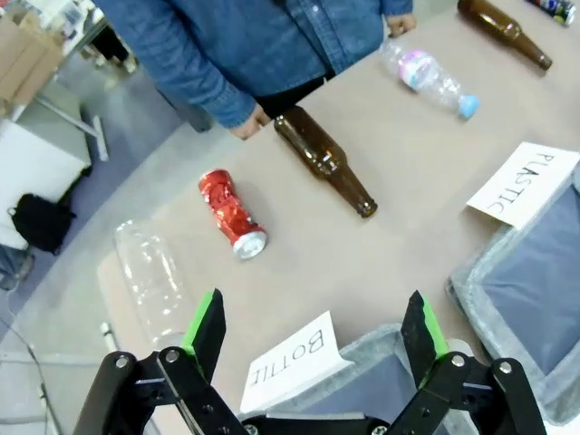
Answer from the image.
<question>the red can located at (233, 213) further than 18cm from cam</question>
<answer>yep</answer>
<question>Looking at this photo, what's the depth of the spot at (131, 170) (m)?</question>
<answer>2.04m</answer>
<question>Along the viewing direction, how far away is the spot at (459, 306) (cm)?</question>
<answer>35cm</answer>
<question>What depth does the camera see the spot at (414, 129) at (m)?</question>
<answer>0.44m</answer>
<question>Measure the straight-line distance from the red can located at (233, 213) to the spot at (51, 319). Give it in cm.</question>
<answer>233cm</answer>
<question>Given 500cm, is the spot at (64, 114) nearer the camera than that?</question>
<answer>yep</answer>
